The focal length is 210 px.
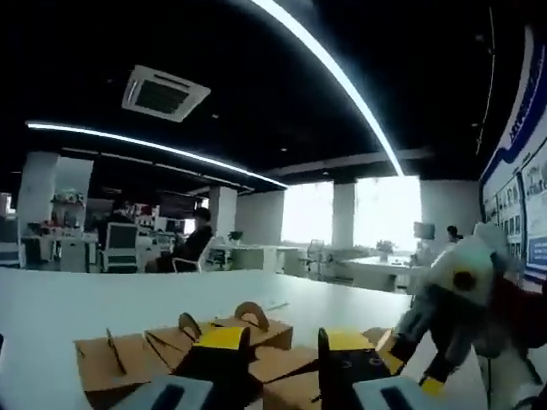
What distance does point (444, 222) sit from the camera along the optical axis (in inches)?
133.44

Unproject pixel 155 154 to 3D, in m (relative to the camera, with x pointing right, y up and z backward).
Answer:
(-2.532, 1.165, -3.979)

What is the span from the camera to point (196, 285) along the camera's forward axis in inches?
30.11

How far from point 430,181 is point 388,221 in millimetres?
1397

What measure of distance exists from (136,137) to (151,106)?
48.94 inches

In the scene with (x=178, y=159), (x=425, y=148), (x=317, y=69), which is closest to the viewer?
(x=317, y=69)

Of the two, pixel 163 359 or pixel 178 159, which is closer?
pixel 163 359

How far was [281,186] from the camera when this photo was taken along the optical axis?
5.858 metres

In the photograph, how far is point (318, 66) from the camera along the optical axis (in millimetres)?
1844

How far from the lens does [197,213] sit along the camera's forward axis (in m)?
2.440

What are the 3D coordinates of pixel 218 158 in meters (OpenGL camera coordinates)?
(-1.142, 0.990, -4.258)

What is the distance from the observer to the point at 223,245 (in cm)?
420.0

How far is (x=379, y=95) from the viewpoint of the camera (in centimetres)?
213.3

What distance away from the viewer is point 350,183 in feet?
15.962

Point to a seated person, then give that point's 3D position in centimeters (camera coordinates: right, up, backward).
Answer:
(193, 245), at (-90.3, -43.6, -222.8)

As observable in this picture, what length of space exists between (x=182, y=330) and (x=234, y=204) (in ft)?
20.170

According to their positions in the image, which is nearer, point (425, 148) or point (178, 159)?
point (425, 148)

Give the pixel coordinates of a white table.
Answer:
(43, 305)

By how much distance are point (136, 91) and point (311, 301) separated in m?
2.546
